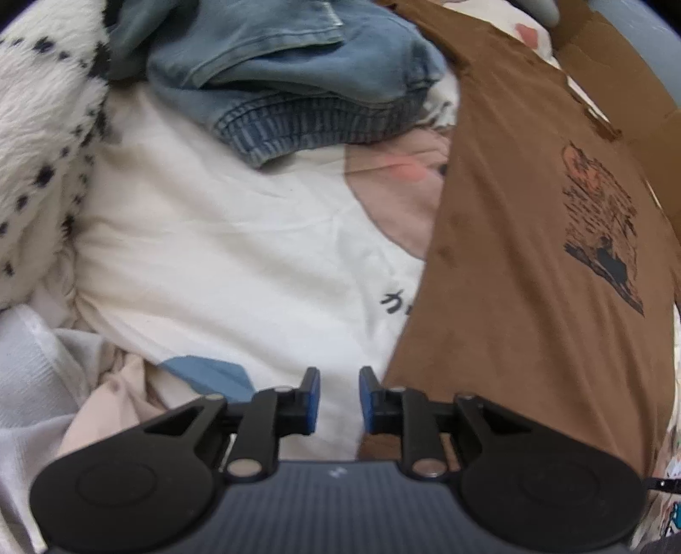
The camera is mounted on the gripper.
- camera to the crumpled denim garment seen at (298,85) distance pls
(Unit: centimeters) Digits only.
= 17.1
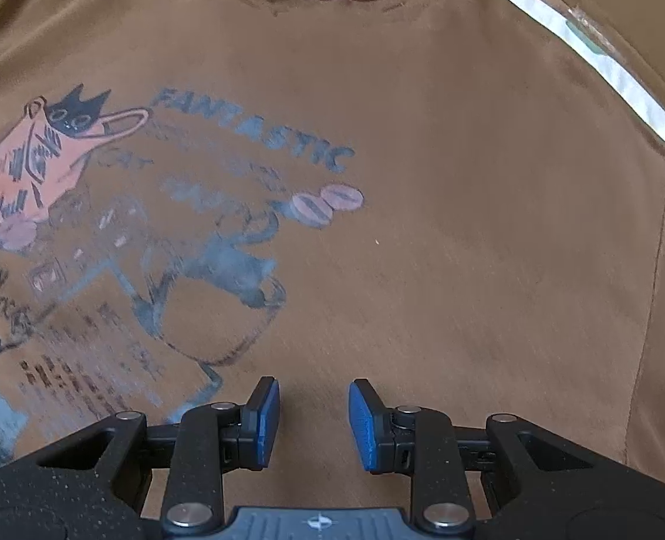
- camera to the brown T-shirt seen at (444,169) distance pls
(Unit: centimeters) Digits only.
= 21.2
